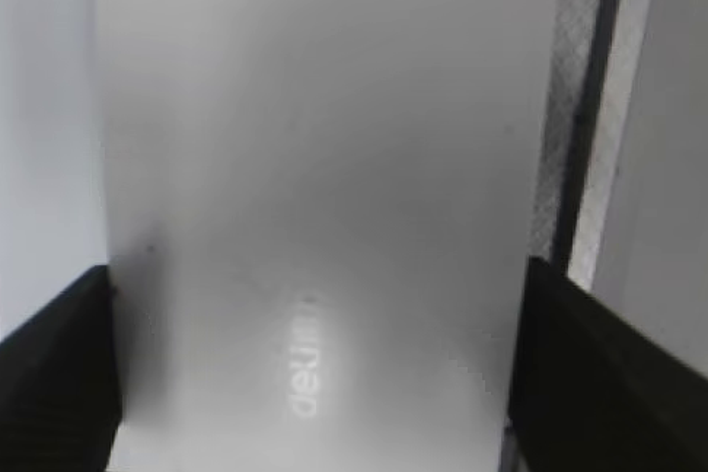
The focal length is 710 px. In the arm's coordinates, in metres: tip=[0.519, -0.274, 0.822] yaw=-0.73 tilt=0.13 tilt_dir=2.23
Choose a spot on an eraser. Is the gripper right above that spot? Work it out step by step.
Eraser: at (318, 200)
Going straight down, the gripper lands at: (312, 308)
Gap right in the picture ≈ 0.003 m
Gap up in the picture ≈ 0.027 m
Picture right, in the arm's axes = (cos(yaw), sin(yaw)) = (cos(-0.73), sin(-0.73)) = (0.745, -0.667)
Picture up, in the arm's axes = (-sin(yaw), cos(yaw)) = (0.667, 0.745)
Move = gap right · picture right + gap up · picture up = 0.003 · (0.745, -0.667) + 0.027 · (0.667, 0.745) = (0.020, 0.018) m
Goal = tip + move = (0.519, -0.274) + (0.020, 0.018) = (0.539, -0.256) m
Length of the move = √(0.020² + 0.018²) = 0.027 m
Lined up (within 0.02 m)? 0.027 ≥ 0.02, so no
